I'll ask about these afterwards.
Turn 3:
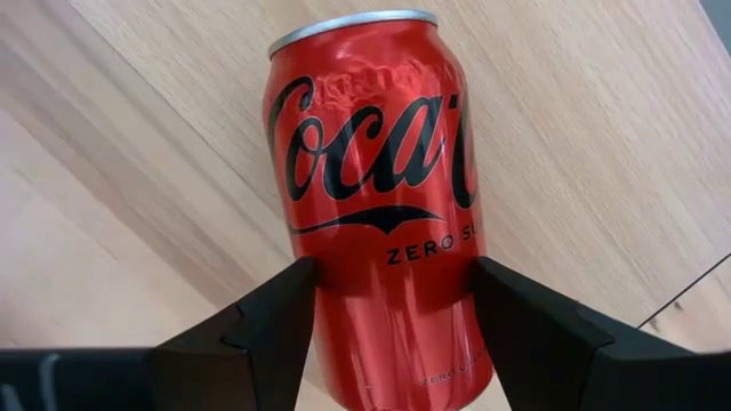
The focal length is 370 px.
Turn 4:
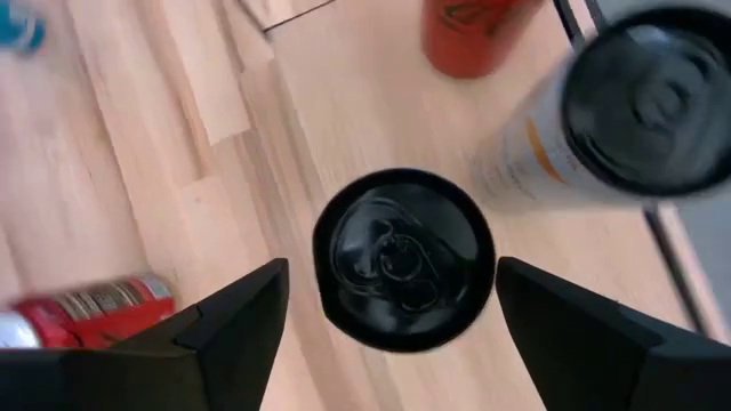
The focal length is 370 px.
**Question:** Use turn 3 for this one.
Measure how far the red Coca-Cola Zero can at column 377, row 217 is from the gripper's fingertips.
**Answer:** 0.020 m.

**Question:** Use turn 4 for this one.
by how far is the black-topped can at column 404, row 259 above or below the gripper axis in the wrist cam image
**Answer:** Up: 0.007 m.

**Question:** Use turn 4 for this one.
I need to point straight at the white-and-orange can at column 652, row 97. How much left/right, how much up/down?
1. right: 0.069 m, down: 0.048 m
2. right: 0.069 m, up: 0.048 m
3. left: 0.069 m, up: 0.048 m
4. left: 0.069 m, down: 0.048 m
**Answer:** 2. right: 0.069 m, up: 0.048 m

